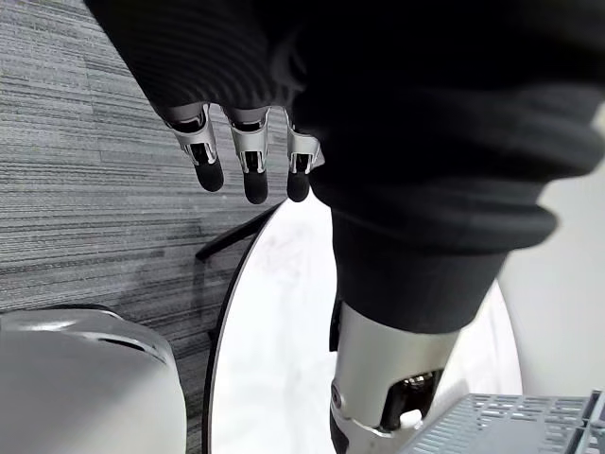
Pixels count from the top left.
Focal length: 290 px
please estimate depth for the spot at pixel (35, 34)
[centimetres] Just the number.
54.6

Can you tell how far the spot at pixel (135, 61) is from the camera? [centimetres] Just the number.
6.8

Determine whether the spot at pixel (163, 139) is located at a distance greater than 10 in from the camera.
Yes.

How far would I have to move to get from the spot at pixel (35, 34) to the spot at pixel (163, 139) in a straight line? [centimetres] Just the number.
29.0

